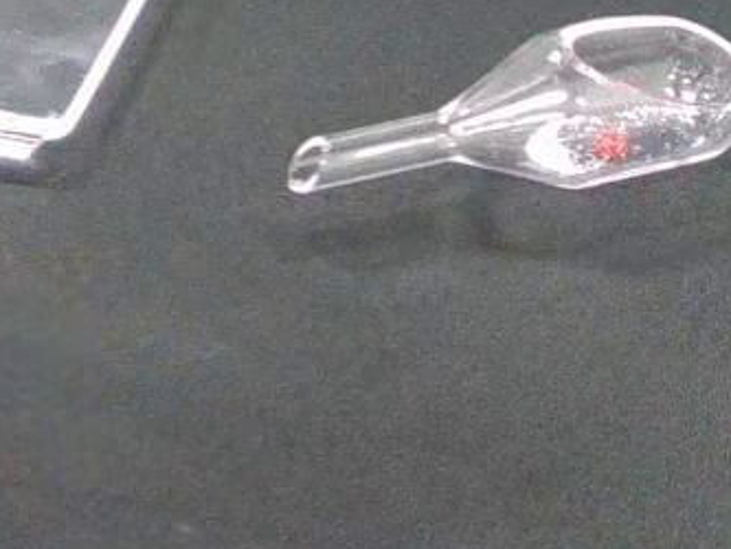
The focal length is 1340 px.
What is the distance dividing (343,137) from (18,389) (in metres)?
0.09

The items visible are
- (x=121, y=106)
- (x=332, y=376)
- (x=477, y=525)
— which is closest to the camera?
(x=477, y=525)

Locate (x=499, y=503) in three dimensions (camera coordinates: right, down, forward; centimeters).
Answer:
(2.6, 4.4, 25.9)

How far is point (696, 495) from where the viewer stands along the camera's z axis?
0.26 meters

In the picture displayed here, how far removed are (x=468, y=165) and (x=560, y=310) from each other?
0.153 feet

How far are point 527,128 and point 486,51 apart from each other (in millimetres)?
45

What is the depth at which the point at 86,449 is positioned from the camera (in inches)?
10.69

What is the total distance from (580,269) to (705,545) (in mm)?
69

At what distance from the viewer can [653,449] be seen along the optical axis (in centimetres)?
26.5

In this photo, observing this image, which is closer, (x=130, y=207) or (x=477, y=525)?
(x=477, y=525)

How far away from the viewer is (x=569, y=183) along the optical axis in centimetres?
30.6

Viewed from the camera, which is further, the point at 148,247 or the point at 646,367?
the point at 148,247

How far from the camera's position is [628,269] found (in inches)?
11.53

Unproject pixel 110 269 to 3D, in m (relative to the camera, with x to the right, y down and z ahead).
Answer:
(-0.057, -0.001, 0.300)

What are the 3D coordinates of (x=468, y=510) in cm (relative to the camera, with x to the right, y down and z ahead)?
(2.0, 4.5, 25.9)

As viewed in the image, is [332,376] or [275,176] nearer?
[332,376]

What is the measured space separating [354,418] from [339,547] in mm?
29

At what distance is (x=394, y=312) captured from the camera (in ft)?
0.95

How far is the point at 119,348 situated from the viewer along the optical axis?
28.7 centimetres

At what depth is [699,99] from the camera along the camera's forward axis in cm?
30.5

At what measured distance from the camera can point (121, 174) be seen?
0.32 m

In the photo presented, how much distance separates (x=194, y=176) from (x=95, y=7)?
67mm

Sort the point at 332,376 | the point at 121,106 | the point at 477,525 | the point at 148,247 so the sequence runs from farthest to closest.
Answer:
the point at 121,106 → the point at 148,247 → the point at 332,376 → the point at 477,525
